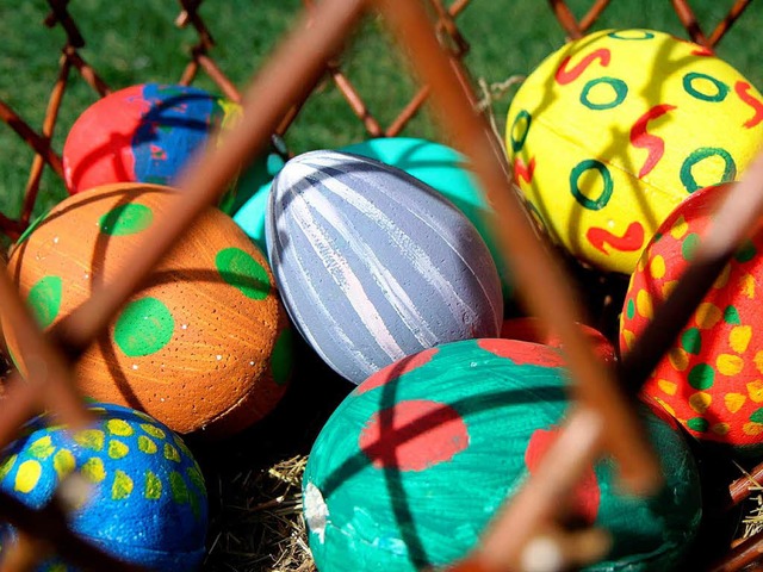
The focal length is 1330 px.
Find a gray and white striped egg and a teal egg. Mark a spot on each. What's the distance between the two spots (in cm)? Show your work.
Gray and white striped egg: at (376, 263), depth ≈ 28.9 cm
Teal egg: at (417, 166), depth ≈ 33.7 cm
Difference across the image ≈ 2.7 cm
Depth difference = 33.7 − 28.9 = 4.8 cm
Straight-line distance = √(difference across the image² + depth difference²) = √(2.7² + 4.8²) = 5.5 cm
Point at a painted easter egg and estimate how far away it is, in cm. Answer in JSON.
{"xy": [171, 319], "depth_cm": 29.3}
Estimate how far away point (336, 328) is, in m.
0.293
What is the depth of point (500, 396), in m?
0.258
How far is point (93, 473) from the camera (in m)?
0.269
